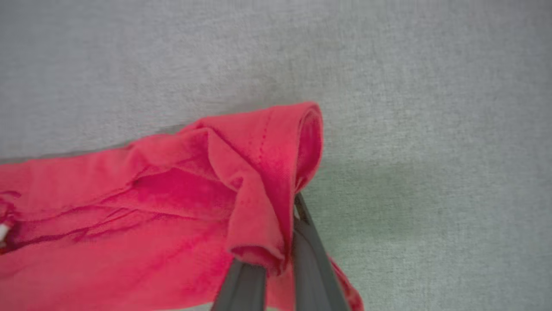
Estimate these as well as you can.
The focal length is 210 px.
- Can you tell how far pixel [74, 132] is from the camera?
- 17 cm
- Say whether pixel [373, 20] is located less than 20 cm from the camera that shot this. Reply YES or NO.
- YES
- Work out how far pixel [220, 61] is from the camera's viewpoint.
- 16 cm
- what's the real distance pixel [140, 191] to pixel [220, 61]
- 11 cm
